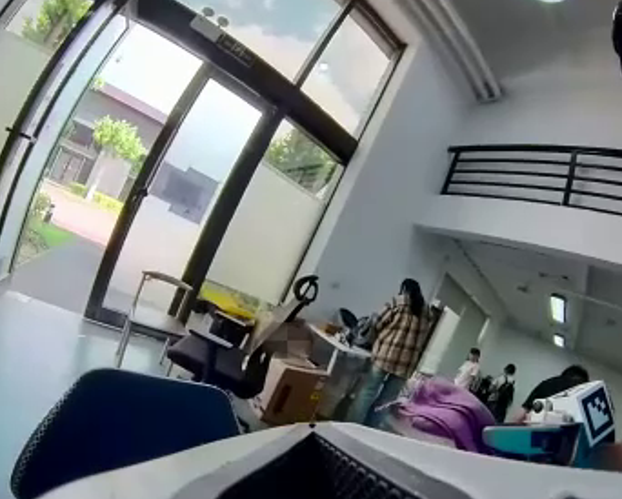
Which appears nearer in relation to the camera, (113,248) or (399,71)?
(113,248)

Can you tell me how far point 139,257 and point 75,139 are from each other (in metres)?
1.103

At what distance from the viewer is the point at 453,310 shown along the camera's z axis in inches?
193.02

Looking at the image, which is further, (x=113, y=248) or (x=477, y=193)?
(x=477, y=193)

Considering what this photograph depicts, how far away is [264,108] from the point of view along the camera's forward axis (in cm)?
250.2

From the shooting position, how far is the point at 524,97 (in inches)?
119.68

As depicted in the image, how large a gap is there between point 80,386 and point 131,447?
13.5cm

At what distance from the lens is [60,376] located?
1158 millimetres

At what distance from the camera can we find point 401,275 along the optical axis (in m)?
3.445

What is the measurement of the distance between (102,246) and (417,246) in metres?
3.488

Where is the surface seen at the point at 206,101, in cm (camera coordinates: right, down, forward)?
(-90.1, -131.8, 222.6)

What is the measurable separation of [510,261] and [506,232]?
136.1 centimetres

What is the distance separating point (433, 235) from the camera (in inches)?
144.49

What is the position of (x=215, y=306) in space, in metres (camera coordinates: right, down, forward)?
(-0.789, 0.462, 2.155)

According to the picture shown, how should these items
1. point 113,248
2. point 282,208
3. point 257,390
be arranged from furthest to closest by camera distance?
point 282,208 → point 113,248 → point 257,390

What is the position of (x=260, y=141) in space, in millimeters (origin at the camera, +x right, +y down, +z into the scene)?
(-462, -1019, 2510)

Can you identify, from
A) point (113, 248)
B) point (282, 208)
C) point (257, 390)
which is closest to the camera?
point (257, 390)

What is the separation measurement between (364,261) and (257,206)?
1.323 m

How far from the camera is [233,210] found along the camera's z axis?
2464 mm

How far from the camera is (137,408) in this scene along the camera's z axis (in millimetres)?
377

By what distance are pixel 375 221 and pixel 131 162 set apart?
96.49 inches

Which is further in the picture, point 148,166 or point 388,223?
point 388,223

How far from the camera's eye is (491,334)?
18.086 ft
